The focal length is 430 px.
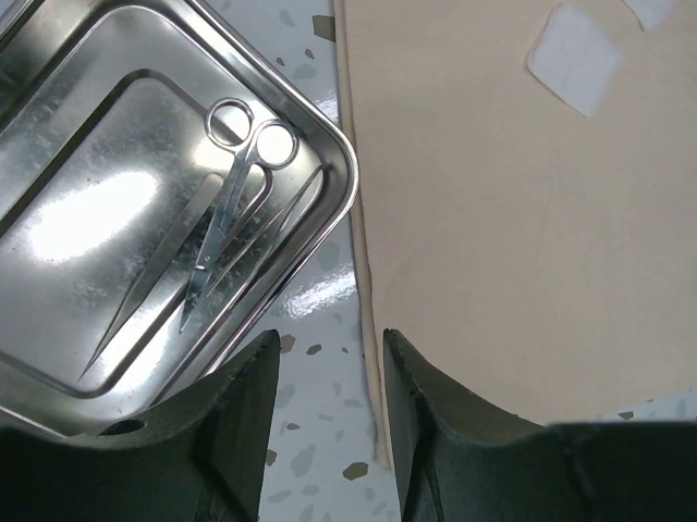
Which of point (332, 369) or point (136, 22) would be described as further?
point (332, 369)

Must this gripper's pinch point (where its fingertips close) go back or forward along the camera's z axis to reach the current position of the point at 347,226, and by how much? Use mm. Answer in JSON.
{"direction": "forward", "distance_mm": 119}

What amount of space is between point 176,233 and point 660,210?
1.175ft

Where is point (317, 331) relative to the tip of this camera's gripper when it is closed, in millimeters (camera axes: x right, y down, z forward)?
(-16, 19, 127)

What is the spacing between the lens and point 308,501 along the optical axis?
298 millimetres

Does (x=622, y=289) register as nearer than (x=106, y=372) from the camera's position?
No

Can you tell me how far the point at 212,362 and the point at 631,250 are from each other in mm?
321

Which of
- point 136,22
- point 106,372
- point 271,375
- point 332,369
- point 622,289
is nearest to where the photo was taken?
point 271,375

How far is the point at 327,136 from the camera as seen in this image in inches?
8.54

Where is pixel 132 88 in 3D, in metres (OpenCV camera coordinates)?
(-0.116, -0.092, 0.219)

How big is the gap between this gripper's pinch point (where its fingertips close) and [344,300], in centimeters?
12.8

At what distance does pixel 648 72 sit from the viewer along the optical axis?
12.01 inches

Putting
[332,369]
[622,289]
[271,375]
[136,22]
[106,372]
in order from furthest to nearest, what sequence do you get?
[622,289], [332,369], [106,372], [136,22], [271,375]

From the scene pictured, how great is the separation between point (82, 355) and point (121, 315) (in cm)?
3.1

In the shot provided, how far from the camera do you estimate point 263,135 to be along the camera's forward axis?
0.790 ft

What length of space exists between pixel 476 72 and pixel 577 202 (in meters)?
0.123

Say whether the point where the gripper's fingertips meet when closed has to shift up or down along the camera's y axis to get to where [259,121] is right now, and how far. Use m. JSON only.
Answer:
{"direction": "up", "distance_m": 0.105}

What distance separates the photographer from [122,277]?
0.235 m

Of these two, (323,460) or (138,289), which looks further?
(323,460)

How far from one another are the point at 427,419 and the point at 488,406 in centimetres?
1.6

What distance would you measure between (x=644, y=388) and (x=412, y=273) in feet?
0.842

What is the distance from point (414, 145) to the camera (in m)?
0.264

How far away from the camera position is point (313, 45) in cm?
24.0

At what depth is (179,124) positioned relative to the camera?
0.228m

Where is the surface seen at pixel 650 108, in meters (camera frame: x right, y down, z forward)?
(0.220, -0.116, 0.312)

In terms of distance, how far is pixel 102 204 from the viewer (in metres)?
0.225

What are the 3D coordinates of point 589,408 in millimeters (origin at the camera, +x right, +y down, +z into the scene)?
(198, 121, 355)
